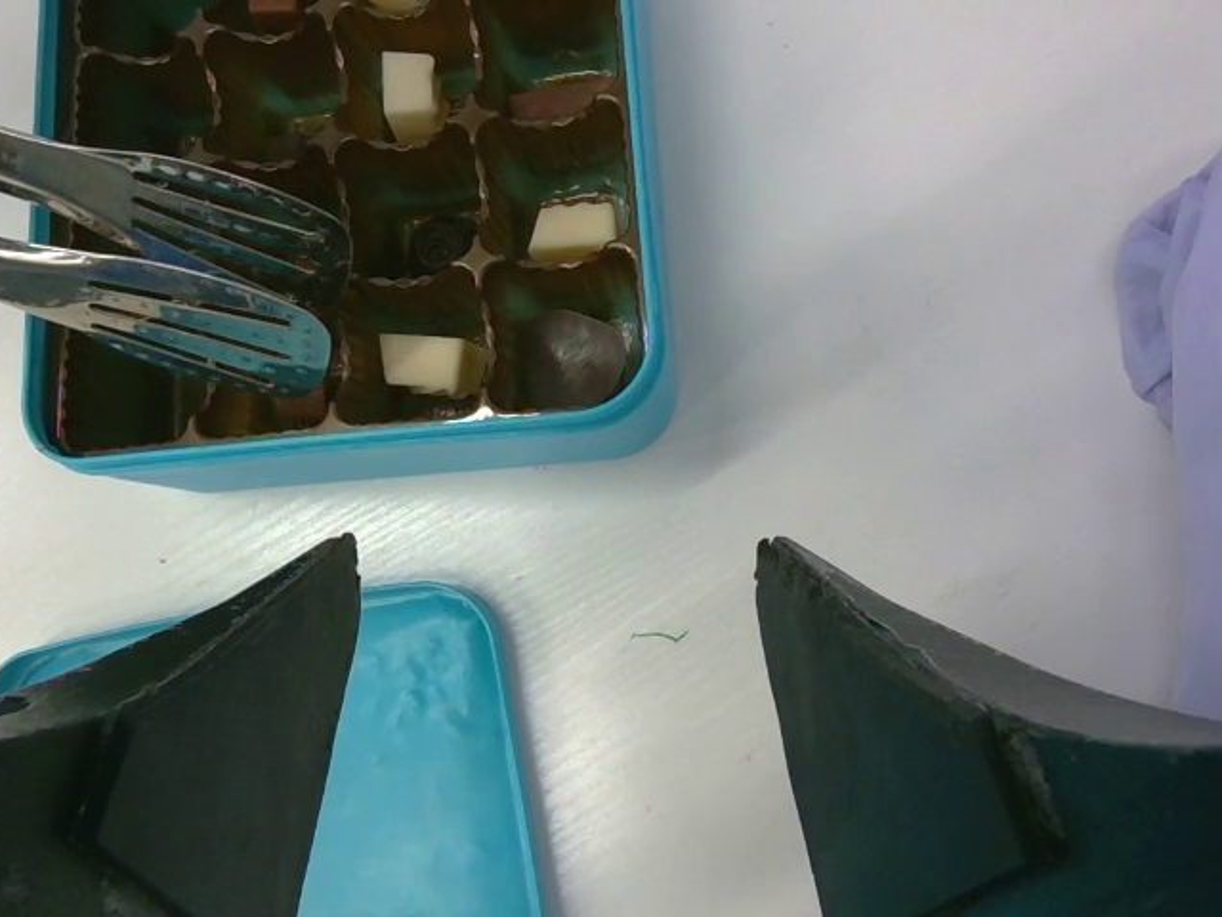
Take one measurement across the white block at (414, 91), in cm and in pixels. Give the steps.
True size ≈ 2.6 cm
Edges: (414, 54), (414, 142)
Size in pixels = 142 - 54 = 88 px
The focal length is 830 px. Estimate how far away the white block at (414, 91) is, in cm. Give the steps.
Depth = focal length · true size / size in pixels = 830 · 2.6 / 88 = 24.5 cm
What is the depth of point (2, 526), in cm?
29.7
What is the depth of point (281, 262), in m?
0.207
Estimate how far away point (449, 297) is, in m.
0.236
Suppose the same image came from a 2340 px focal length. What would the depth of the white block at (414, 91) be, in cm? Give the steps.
Depth = focal length · true size / size in pixels = 2340 · 2.6 / 88 = 69.1 cm
